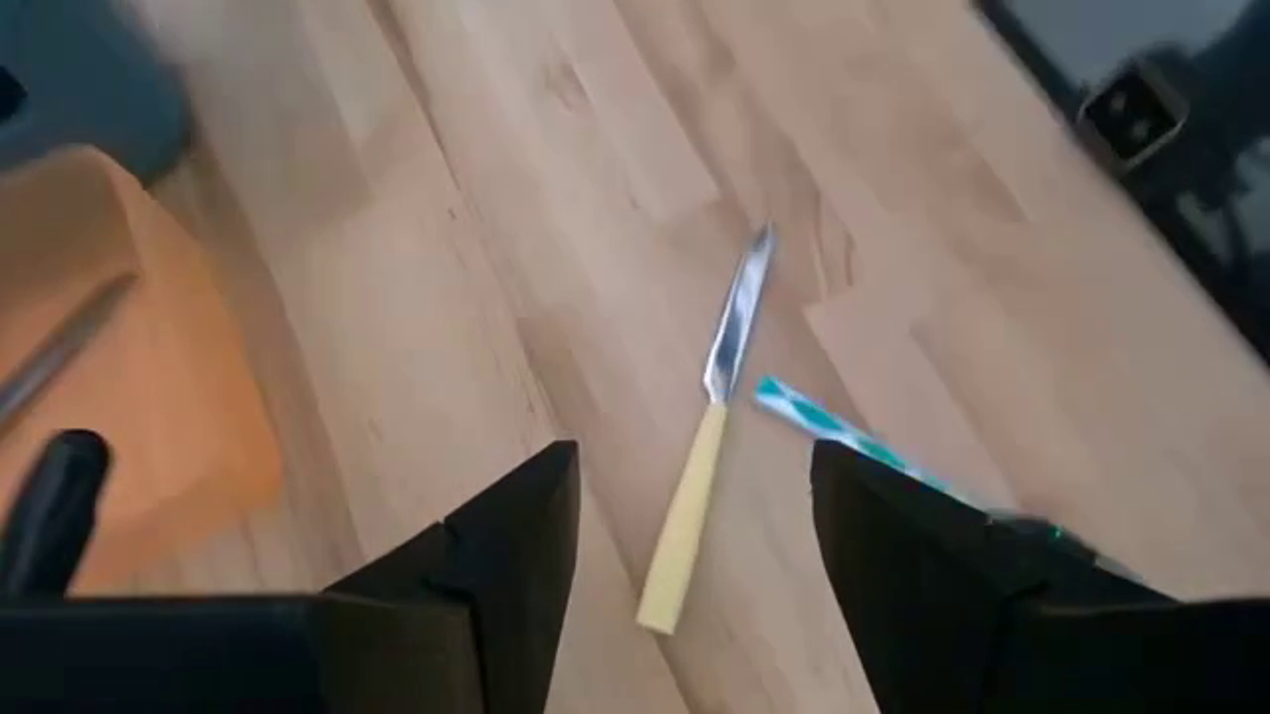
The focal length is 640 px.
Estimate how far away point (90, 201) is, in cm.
32.3
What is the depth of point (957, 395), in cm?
32.4
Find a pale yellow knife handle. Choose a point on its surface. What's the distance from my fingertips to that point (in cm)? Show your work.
Where the fingertips would meet: pixel (699, 475), depth ~ 11.0 cm
Pale yellow knife handle: pixel (685, 516), depth ~ 30.9 cm
Ahead = object depth - fingertip depth = 30.9 - 11.0 = 19.9 cm
Right of the fingertips ~ 1.2 cm
Down from the fingertips ~ 5.5 cm
Distance = sqrt(ahead**2 + right**2 + down**2) = sqrt(19.9**2 + 1.2**2 + 5.5**2) = 20.7 cm
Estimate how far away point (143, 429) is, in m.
0.33
